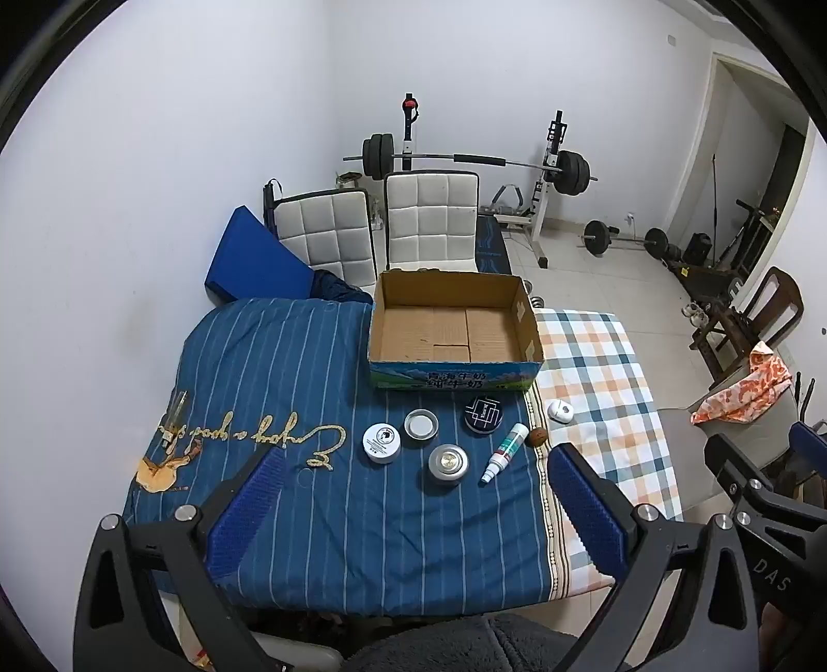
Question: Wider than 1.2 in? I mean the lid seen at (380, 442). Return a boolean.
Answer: true

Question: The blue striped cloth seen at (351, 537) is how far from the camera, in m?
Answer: 0.428 m

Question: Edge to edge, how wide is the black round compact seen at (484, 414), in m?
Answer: 0.070 m

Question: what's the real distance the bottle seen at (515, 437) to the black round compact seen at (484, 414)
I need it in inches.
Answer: 2.8 in

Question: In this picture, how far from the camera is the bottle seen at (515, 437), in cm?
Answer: 52.7 cm

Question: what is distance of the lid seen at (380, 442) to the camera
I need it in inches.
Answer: 20.0 in

